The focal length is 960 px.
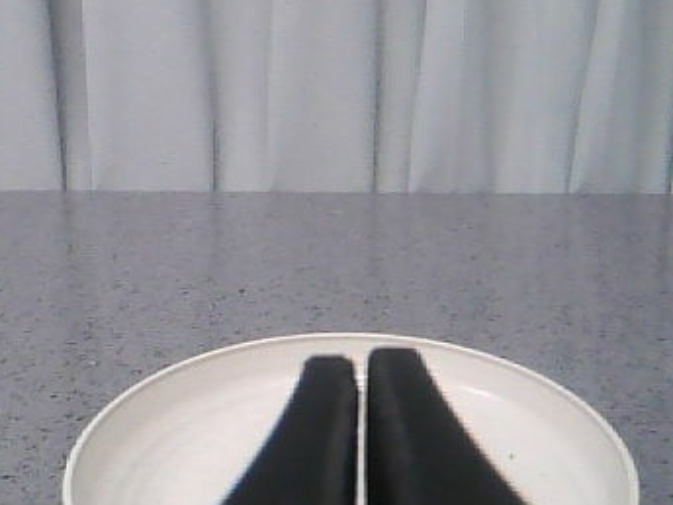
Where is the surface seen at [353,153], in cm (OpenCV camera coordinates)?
(1.4, -8.0, 77.9)

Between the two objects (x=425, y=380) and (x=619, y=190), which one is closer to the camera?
(x=425, y=380)

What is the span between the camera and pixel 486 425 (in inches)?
15.91

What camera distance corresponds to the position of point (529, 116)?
77.5cm

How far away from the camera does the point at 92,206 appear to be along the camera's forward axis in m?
0.740

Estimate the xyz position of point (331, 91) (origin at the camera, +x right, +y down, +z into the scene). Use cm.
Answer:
(-0.4, -12.8, 75.9)

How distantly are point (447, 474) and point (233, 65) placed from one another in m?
0.702

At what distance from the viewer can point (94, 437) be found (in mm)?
368

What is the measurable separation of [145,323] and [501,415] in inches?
8.43

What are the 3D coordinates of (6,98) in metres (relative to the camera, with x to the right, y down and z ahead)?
(-0.256, -0.120, 0.756)

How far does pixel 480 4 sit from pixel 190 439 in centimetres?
46.4

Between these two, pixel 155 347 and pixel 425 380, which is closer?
pixel 425 380

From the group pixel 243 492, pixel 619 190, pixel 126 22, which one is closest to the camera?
pixel 243 492

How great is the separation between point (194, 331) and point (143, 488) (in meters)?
0.167

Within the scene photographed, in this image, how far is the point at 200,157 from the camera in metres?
0.778

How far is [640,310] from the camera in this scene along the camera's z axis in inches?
21.76

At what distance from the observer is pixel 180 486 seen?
0.367 m

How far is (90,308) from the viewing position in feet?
1.818

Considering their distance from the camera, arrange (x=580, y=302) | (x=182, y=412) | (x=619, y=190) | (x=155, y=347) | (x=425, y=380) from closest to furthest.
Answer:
(x=425, y=380), (x=182, y=412), (x=155, y=347), (x=580, y=302), (x=619, y=190)

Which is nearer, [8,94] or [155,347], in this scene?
[155,347]

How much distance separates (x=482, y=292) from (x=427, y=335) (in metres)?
0.072

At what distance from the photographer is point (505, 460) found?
384 mm

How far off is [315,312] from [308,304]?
0.012m
